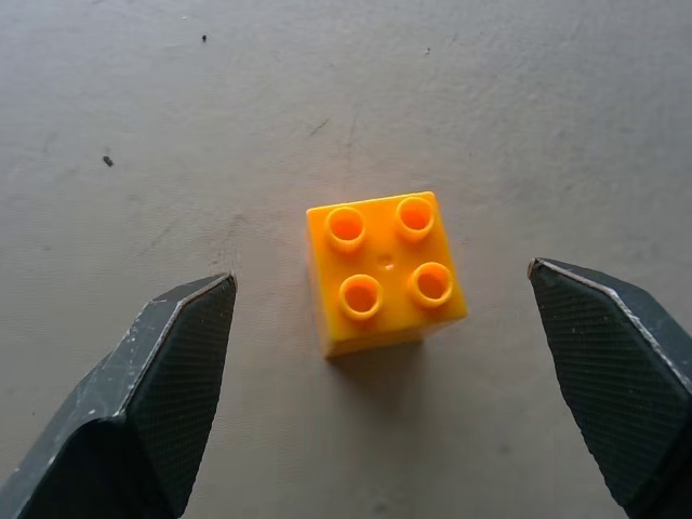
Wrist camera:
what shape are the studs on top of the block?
they're round, like short hollow tubes.
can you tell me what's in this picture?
a toy building block sits on a plain grey surface between two dark gripper fingers.
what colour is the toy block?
yellow-orange
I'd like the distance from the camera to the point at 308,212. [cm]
9.7cm
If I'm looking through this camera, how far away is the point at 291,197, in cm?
13.0cm
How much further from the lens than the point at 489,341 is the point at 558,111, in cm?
3.1cm
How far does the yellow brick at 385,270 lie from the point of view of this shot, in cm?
9.4cm
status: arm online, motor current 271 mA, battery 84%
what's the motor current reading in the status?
the motor current is 271 mA.
